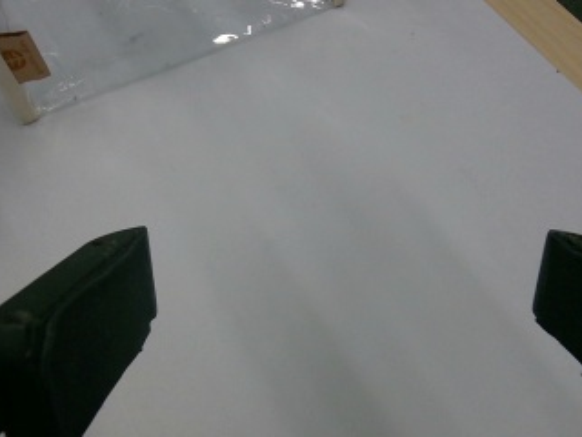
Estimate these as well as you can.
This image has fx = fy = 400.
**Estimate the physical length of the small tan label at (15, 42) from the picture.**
1.1 inches

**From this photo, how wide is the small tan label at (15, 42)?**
0.7 inches

